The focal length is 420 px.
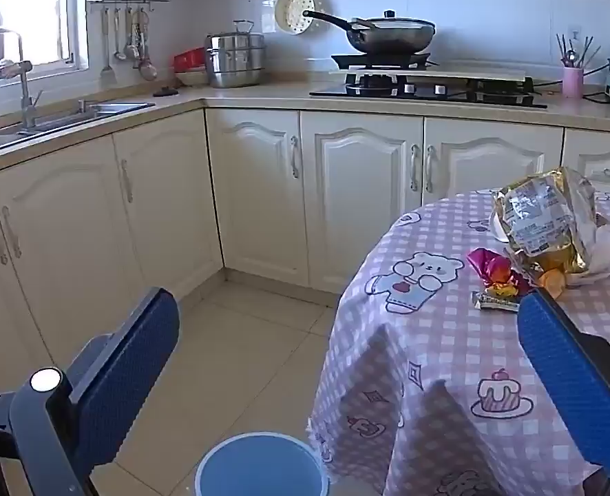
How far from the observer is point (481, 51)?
4.710ft

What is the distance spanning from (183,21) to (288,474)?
206.3 centimetres

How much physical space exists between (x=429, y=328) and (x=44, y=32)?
6.364 ft

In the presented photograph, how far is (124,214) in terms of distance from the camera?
126.2cm

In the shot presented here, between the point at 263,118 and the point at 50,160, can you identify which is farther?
the point at 263,118

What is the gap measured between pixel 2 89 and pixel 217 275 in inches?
45.47

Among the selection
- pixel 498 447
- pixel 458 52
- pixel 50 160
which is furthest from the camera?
pixel 458 52

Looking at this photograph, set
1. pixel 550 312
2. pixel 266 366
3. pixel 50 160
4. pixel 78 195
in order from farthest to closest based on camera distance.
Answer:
pixel 266 366, pixel 78 195, pixel 50 160, pixel 550 312

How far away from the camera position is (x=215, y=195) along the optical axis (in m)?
1.645

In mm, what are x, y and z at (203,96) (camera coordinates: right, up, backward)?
(-393, 555, -1503)

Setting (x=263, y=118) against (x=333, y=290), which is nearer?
(x=263, y=118)

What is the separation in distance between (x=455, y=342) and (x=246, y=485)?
0.691 meters

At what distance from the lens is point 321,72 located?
1.794 m

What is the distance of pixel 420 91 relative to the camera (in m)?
1.219

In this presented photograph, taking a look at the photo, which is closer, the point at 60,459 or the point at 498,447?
the point at 60,459

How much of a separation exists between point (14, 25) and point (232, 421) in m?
1.728

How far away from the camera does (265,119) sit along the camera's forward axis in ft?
4.539

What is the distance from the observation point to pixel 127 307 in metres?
1.343

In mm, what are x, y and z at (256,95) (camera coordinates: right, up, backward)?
(-182, 541, -1455)

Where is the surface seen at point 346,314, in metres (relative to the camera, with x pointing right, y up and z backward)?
(0.049, -0.082, -0.515)

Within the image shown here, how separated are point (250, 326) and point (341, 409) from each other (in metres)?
1.031

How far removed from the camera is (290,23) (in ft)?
5.727

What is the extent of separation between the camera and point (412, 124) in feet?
3.799
